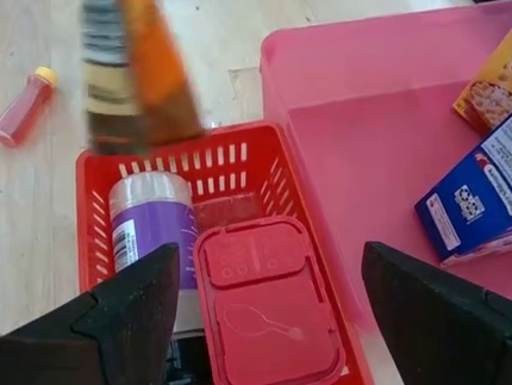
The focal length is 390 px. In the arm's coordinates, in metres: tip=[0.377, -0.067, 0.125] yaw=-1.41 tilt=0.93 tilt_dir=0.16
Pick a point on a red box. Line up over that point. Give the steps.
Red box: pixel (260, 297)
Where the gripper would land: (259, 299)
Gap right in the image ≈ 0.000 m
Gap up in the image ≈ 0.001 m
Image right, in the arm's axes = (cos(yaw), sin(yaw)) = (cos(-1.41), sin(-1.41)) = (0.160, -0.987)
Image up, in the arm's axes = (-sin(yaw), cos(yaw)) = (0.987, 0.160)
Move = gap right × image right + gap up × image up = 0.000 × (0.160, -0.987) + 0.001 × (0.987, 0.160) = (0.001, 0.000) m
Target = tip + move = (0.377, -0.067) + (0.001, 0.000) = (0.378, -0.067) m
Distance to move = √(0.001² + 0.000²) = 0.001 m
Lined up before moving (within 0.02 m)? 0.001 < 0.02, so yes
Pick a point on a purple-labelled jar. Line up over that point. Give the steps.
Purple-labelled jar: pixel (148, 224)
Where the gripper would land: (259, 299)
Gap right in the image ≈ -0.052 m
Gap up in the image ≈ 0.048 m
Image right, in the arm's axes = (cos(yaw), sin(yaw)) = (cos(-1.41), sin(-1.41)) = (0.160, -0.987)
Image up, in the arm's axes = (-sin(yaw), cos(yaw)) = (0.987, 0.160)
Move = gap right × image right + gap up × image up = -0.052 × (0.160, -0.987) + 0.048 × (0.987, 0.160) = (0.039, 0.059) m
Target = tip + move = (0.377, -0.067) + (0.039, 0.059) = (0.416, -0.008) m
Distance to move = √(0.039² + 0.059²) = 0.071 m
Lined up before moving (within 0.02 m)? 0.071 ≥ 0.02, so no
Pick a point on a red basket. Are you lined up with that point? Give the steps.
Red basket: pixel (107, 190)
Where the gripper would land: (259, 299)
Gap right in the image ≈ -0.079 m
Gap up in the image ≈ 0.073 m
Image right, in the arm's axes = (cos(yaw), sin(yaw)) = (cos(-1.41), sin(-1.41)) = (0.160, -0.987)
Image up, in the arm's axes = (-sin(yaw), cos(yaw)) = (0.987, 0.160)
Move = gap right × image right + gap up × image up = -0.079 × (0.160, -0.987) + 0.073 × (0.987, 0.160) = (0.059, 0.090) m
Target = tip + move = (0.377, -0.067) + (0.059, 0.090) = (0.436, 0.023) m
Distance to move = √(0.059² + 0.090²) = 0.108 m
Lined up (within 0.02 m)? 0.108 ≥ 0.02, so no
